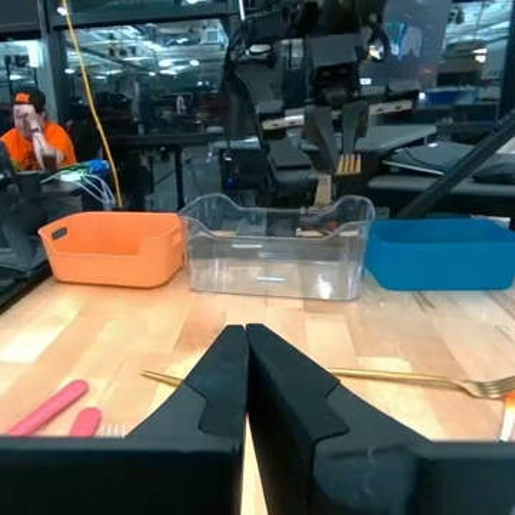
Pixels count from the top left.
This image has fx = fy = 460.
offset from gripper axis to the gold fork @ [478, 388] (meters) ... right: 0.232 and down: 0.184
offset from gripper axis to the pink handle @ [72, 392] (meters) ... left: 0.124 and down: 0.197
the gold fork @ [478, 388] distance along gripper axis (meters) ... 0.242
forward distance from the gripper tips along the tool axis to the pink handle @ [72, 392] (meters) ... 0.253
